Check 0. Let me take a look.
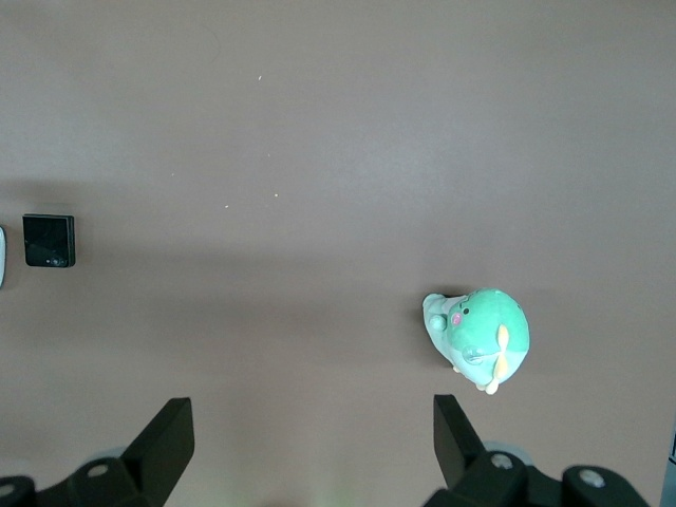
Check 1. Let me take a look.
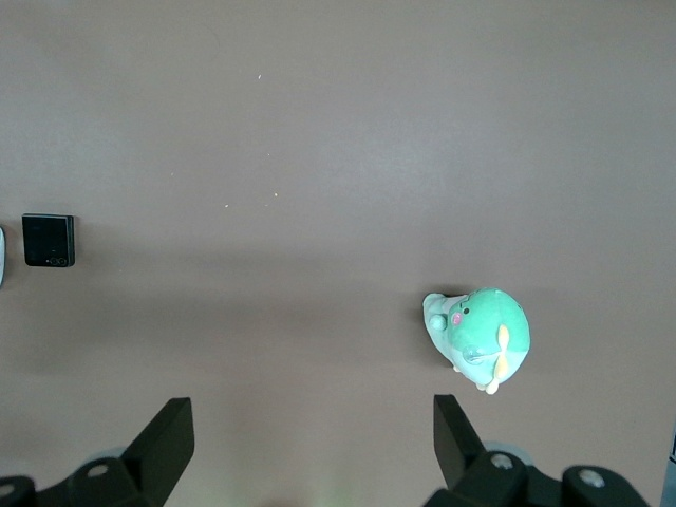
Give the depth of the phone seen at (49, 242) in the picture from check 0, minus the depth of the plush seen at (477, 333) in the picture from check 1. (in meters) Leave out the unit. 0.147
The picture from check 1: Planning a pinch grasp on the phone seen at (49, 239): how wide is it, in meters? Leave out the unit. 0.080
